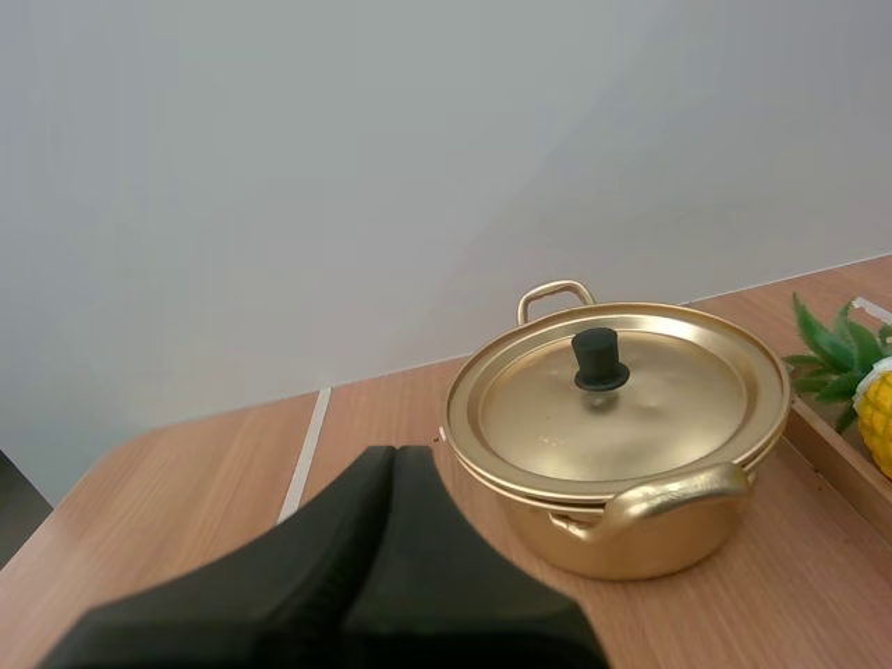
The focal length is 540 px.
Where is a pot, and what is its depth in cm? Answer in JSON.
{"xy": [618, 424], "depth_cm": 24.7}
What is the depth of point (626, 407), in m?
0.254
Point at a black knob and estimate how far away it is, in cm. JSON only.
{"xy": [595, 347], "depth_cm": 26.6}
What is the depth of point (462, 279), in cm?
46.6
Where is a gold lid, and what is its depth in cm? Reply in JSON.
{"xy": [704, 396], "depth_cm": 25.2}
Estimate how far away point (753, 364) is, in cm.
26.4
